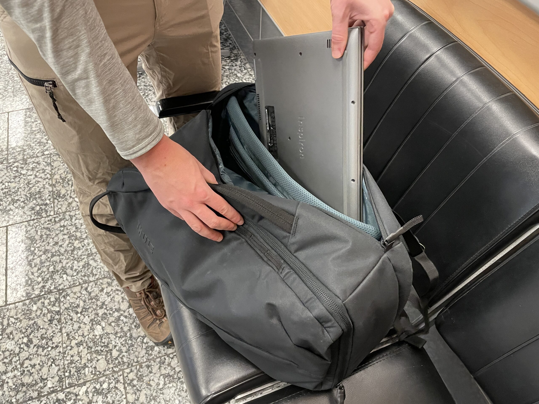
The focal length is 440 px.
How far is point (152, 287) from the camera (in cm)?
99.9
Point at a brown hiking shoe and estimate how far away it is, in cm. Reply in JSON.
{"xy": [151, 313], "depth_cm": 100.2}
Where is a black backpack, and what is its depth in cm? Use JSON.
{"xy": [273, 261], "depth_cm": 58.0}
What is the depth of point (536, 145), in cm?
54.8
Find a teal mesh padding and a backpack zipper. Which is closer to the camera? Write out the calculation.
Teal mesh padding: at (274, 167), depth ≈ 67.2 cm
Backpack zipper: at (317, 292), depth ≈ 53.5 cm
Depths: 53.5 < 67.2
Closer to the camera: backpack zipper
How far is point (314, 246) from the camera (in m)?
0.56
